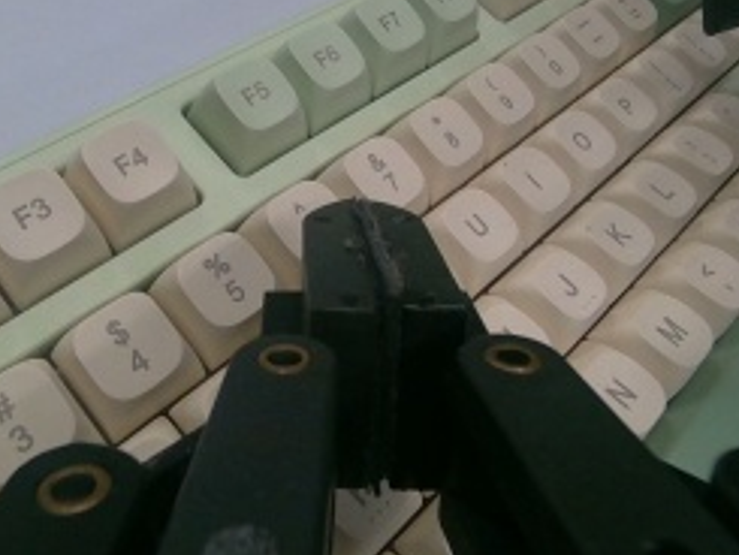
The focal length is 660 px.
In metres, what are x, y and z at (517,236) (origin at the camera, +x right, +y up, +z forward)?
(0.028, 0.008, 0.131)

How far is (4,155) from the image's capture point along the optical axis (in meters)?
0.145

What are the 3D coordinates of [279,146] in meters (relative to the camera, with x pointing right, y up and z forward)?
(-0.018, 0.026, 0.126)

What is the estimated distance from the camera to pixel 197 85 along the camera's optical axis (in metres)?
0.128

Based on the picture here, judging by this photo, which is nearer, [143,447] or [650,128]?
[143,447]

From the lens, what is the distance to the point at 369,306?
0.076 m

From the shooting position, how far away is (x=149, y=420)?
9.7cm

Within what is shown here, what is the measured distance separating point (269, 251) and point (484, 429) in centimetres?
5.5

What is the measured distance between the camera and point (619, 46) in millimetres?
166

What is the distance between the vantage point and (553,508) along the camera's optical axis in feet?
0.177

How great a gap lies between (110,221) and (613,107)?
115mm

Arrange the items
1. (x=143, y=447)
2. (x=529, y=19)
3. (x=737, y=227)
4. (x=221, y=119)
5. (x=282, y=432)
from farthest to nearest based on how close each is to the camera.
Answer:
(x=529, y=19)
(x=737, y=227)
(x=221, y=119)
(x=143, y=447)
(x=282, y=432)

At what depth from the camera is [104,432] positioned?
0.307ft

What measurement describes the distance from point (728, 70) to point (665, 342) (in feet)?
0.319

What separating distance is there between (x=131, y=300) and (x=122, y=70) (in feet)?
0.314

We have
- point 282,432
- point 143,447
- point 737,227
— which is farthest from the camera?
point 737,227

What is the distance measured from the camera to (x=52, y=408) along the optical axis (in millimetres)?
88

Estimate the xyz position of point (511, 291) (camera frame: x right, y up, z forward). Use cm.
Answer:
(2.6, -0.2, 12.6)

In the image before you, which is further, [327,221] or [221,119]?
[221,119]

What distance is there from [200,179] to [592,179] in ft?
0.274

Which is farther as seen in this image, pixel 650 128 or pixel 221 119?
pixel 650 128

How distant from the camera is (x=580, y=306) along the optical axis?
0.416 ft
